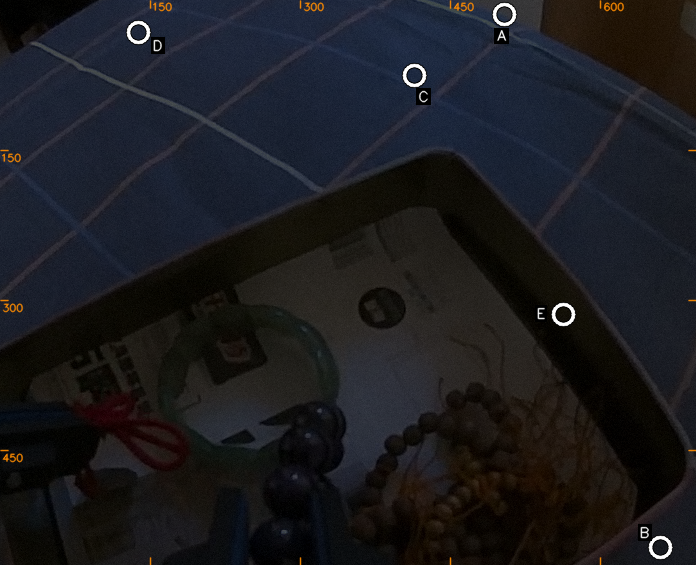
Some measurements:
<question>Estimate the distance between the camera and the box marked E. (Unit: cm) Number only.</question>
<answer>18.2</answer>
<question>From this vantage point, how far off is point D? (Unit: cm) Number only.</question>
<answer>37.7</answer>
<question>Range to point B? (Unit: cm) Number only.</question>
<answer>16.1</answer>
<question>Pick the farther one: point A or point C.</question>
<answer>point A</answer>
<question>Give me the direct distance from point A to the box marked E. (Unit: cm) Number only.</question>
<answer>72.6</answer>
